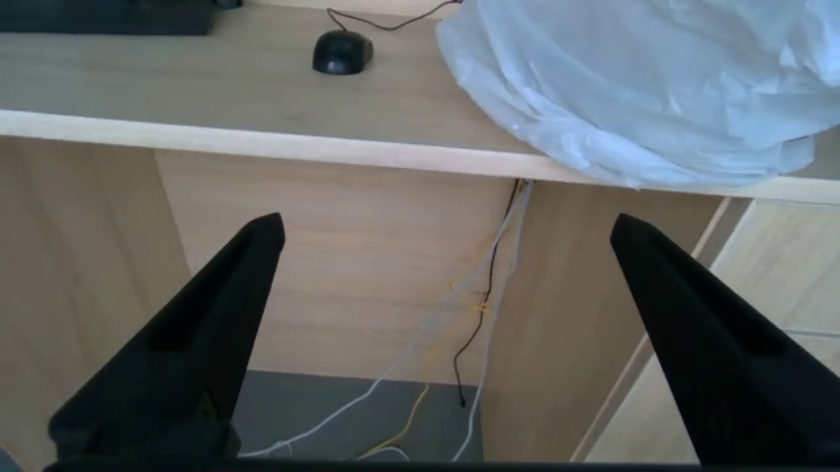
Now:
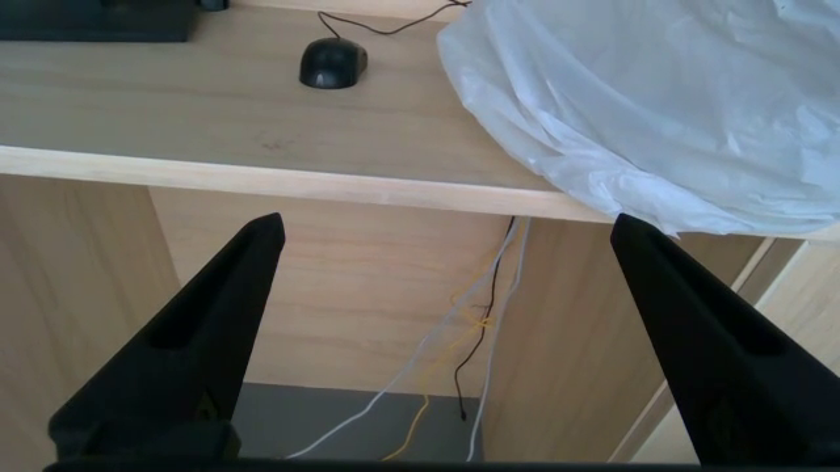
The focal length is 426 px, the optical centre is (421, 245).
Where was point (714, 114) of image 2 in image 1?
[661, 82]
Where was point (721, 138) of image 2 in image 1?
[665, 101]
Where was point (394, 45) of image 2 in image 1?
[396, 39]
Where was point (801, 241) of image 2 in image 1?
[750, 200]
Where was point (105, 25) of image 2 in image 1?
[134, 20]
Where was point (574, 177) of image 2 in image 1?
[550, 139]
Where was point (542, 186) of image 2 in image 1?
[526, 150]
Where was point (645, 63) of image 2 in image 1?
[607, 43]
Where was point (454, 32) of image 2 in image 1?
[451, 24]
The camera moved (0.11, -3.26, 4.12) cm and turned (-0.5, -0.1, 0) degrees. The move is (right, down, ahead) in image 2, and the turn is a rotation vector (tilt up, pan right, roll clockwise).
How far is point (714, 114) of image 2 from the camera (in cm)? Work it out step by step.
Match in image 1: (661, 82)
Lens distortion: small
With the camera's turn undone = (661, 82) rotated by (0.5, 0.1, 0) degrees = (663, 78)
Parallax in x = 663 - 714 = -51 px
Pixels from centre = 663 - 421 = 242 px
Depth = (focal length × move right - pixels from centre × move ahead) / parallax = (426 × 0.11 - 242 × 4.12) / (-51) = (46.86 - 997.04) / (-51) = -950.18 / (-51) = 18.6 cm
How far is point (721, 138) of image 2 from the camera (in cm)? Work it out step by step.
Match in image 1: (665, 101)
Lens distortion: small
With the camera's turn undone = (665, 101) rotated by (0.5, 0.1, 0) degrees = (667, 97)
Parallax in x = 667 - 721 = -54 px
Pixels from centre = 667 - 421 = 246 px
Depth = (focal length × move right - pixels from centre × move ahead) / parallax = (426 × 0.11 - 246 × 4.12) / (-54) = (46.86 - 1013.52) / (-54) = -966.66 / (-54) = 17.9 cm
